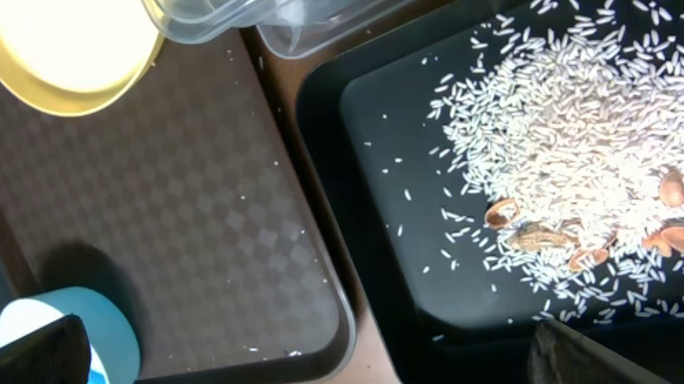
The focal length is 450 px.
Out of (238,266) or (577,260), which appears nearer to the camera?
(577,260)

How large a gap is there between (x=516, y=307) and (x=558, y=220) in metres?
0.054

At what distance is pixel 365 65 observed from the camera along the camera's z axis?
233mm

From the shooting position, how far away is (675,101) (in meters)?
0.200

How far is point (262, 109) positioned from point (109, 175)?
0.136 meters

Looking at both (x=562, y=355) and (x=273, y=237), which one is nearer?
(x=562, y=355)

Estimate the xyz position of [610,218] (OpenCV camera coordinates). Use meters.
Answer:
(0.124, 0.012, 0.218)

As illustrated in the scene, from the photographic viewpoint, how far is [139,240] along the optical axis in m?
0.317

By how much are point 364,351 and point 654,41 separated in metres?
0.218

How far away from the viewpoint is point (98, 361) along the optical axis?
29.9 centimetres

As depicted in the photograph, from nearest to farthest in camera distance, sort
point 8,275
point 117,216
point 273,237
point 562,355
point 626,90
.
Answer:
point 562,355 < point 626,90 < point 273,237 < point 117,216 < point 8,275

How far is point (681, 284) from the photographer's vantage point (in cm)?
22.0

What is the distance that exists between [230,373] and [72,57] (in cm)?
25.1

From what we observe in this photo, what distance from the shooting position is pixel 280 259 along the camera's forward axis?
28.3cm

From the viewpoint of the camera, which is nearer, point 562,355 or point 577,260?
point 562,355

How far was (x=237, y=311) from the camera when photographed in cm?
30.7

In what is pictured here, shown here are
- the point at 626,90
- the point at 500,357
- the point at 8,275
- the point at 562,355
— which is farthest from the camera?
the point at 8,275

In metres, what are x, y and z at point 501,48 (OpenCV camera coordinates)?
(0.074, -0.067, 0.215)

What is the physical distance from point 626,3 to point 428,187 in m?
0.115

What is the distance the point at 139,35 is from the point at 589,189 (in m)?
0.265

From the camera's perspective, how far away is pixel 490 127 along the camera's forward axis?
0.741ft

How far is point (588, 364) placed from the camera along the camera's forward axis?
80 mm

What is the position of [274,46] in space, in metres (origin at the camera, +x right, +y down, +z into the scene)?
(-0.037, -0.079, 0.241)
